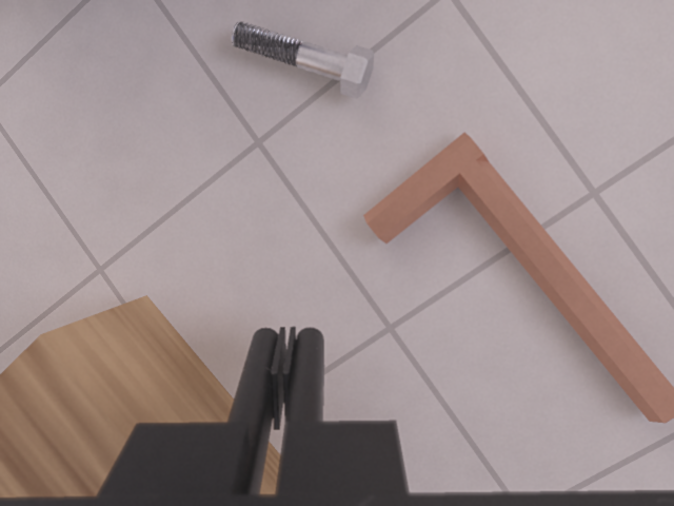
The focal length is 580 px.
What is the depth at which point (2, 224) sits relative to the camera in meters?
0.15

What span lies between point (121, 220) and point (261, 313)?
4.3cm

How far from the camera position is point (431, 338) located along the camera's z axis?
5.32 inches

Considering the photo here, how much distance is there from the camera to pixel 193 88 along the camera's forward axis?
0.457ft

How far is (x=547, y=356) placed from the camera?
0.13 m

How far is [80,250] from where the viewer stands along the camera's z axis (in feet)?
0.49

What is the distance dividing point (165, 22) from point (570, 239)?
107mm

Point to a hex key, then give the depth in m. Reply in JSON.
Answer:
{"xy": [533, 257], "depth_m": 0.121}

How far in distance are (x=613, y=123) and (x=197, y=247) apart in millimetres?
99

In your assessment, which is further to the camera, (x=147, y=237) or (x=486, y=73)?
(x=147, y=237)

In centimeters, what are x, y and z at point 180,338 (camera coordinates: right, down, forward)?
(-4.0, 2.2, 14.7)

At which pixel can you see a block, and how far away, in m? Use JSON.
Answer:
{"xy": [100, 400], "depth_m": 0.111}

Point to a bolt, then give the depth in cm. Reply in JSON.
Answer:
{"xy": [309, 56], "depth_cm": 12.5}

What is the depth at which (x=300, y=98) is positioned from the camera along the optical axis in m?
0.13

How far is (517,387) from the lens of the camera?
13.3 cm

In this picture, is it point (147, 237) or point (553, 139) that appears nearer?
point (553, 139)

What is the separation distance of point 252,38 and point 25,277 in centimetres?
8.9

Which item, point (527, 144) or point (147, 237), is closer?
point (527, 144)

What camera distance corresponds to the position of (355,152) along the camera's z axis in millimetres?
133

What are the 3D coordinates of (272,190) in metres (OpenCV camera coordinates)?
(-0.016, -0.015, 0.138)
